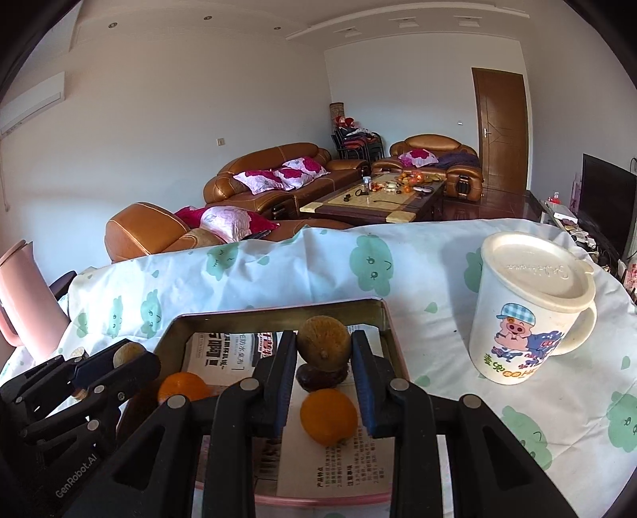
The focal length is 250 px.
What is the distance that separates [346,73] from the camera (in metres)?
3.33

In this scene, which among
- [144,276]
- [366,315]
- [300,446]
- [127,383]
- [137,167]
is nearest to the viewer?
[127,383]

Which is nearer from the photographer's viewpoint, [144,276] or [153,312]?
[153,312]

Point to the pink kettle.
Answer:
(24, 295)

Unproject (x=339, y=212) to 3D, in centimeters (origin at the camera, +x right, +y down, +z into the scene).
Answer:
(11.5, -39.1, 150.3)

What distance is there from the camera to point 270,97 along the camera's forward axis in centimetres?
275.4

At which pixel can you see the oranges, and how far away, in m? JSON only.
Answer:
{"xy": [183, 386], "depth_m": 0.149}

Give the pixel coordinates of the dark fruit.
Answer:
[321, 377]

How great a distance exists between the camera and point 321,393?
14.4 cm

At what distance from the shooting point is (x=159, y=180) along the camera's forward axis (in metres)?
1.94

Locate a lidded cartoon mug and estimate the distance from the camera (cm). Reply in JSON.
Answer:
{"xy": [529, 314], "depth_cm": 10.3}

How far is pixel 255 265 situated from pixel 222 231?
1.11 m

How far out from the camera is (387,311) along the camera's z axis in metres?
0.18

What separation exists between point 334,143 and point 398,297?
174.74 inches

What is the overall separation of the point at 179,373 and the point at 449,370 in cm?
22.1

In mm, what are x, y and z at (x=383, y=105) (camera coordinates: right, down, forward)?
(1066, -2912, 3397)

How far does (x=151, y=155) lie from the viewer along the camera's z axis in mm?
1787

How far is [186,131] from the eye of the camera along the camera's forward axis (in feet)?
6.58

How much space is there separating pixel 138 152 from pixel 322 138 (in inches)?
119.54

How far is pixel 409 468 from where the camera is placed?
0.140ft
